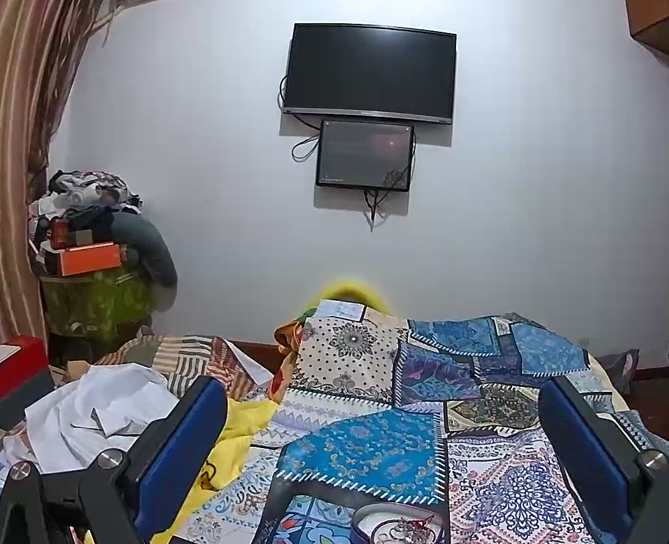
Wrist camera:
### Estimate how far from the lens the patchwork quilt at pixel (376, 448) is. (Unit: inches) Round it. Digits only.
19

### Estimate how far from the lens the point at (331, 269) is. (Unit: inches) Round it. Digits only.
67

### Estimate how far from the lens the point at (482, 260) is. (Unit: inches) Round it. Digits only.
64

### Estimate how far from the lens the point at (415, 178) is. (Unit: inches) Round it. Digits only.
62

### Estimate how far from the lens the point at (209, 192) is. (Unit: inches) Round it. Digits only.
66

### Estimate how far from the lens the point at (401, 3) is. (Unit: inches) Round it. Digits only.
55

